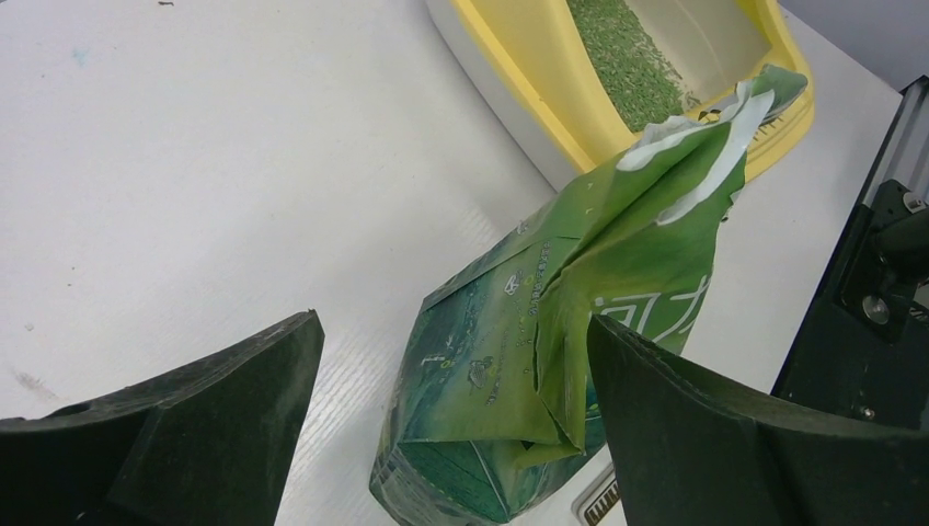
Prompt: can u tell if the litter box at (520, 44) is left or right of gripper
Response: Right, judging by the image.

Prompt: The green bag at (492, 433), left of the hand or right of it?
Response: For the green bag at (492, 433), it's right.

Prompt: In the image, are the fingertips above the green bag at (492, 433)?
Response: Yes.

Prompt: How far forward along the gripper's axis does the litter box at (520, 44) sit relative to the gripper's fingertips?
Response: Looks like 27.4 cm.

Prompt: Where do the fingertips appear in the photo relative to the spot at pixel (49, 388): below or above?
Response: In the photo, the fingertips are above the spot at pixel (49, 388).

